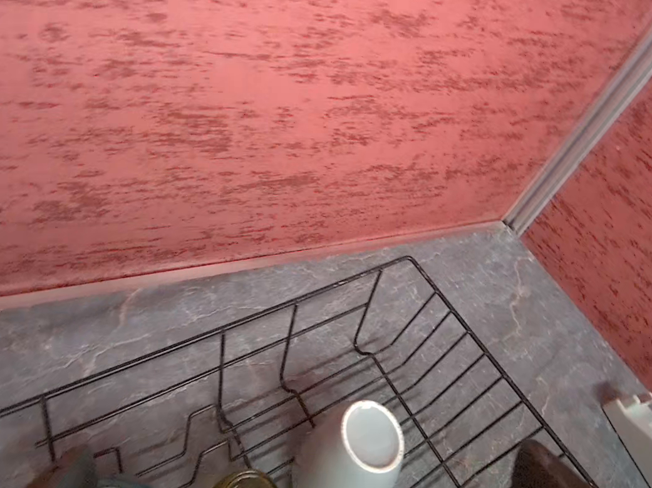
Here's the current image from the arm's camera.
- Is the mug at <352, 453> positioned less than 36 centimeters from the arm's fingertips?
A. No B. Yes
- B
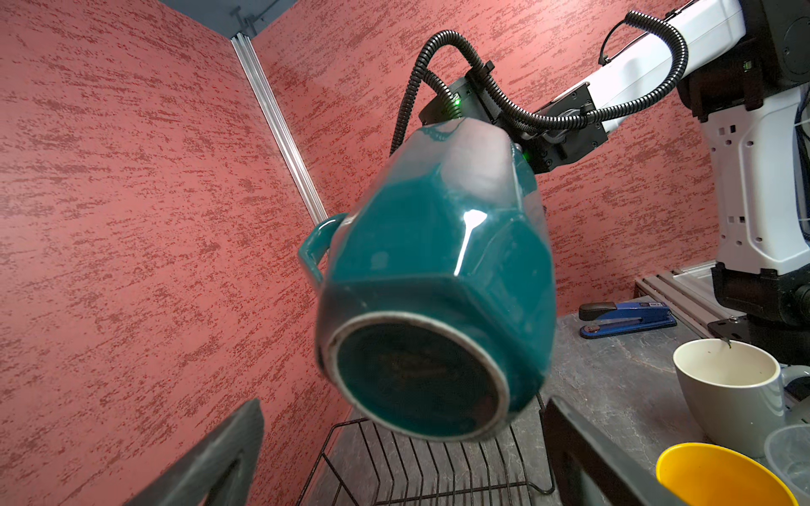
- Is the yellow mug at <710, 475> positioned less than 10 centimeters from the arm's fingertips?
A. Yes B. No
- B
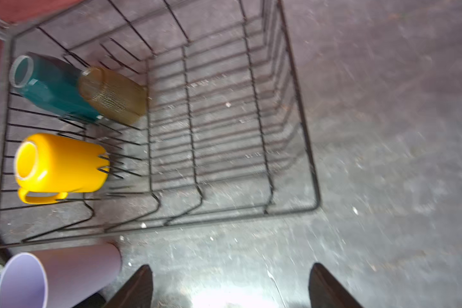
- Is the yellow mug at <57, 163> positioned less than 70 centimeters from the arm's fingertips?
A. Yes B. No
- A
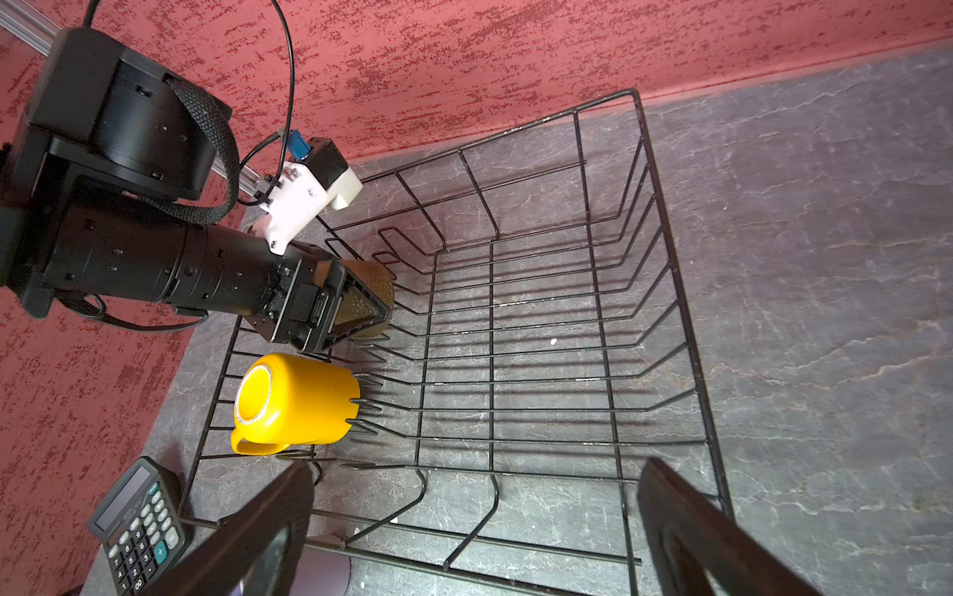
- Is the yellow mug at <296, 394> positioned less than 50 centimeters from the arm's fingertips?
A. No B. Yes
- B
